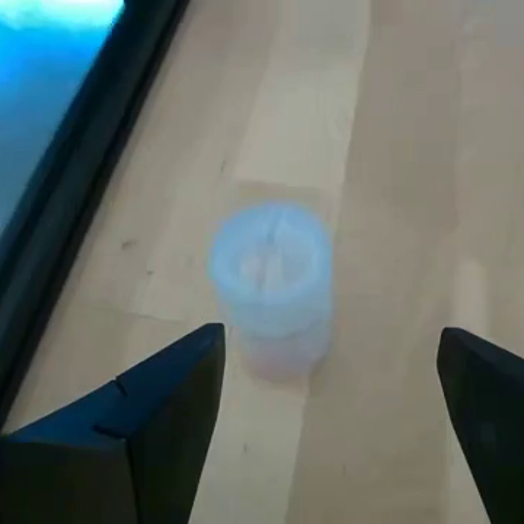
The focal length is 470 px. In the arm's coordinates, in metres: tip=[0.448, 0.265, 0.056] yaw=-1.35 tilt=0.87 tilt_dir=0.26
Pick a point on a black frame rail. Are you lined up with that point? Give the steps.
Black frame rail: pixel (40, 277)
Going straight down, the gripper lands at: (331, 406)
Offset right in the picture ≈ -0.104 m
Offset up in the picture ≈ 0.044 m
Picture right, in the arm's axes = (cos(yaw), sin(yaw)) = (cos(-1.35), sin(-1.35)) = (0.219, -0.976)
Picture up, in the arm's axes = (-sin(yaw), cos(yaw)) = (0.976, 0.219)
Move = offset right × picture right + offset up × picture up = -0.104 × (0.219, -0.976) + 0.044 × (0.976, 0.219) = (0.020, 0.111) m
New position = tip + move = (0.448, 0.265) + (0.020, 0.111) = (0.468, 0.376) m
Distance to move = √(0.020² + 0.111²) = 0.113 m
Lined up (within 0.02 m)? 0.113 ≥ 0.02, so no
